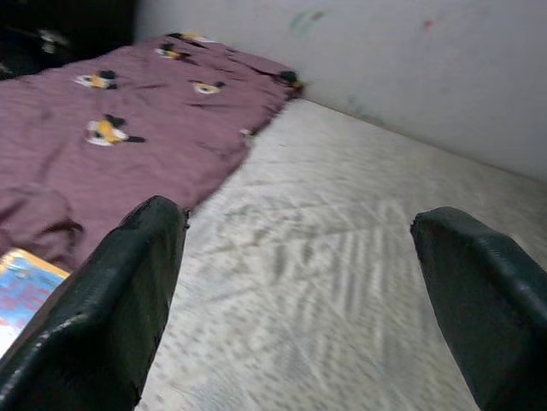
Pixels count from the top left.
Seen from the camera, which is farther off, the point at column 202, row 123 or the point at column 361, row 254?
The point at column 202, row 123
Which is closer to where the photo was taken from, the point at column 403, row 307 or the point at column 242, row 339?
The point at column 242, row 339
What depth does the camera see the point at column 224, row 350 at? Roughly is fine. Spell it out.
Forty-five centimetres
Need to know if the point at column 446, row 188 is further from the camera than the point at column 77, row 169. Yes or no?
Yes
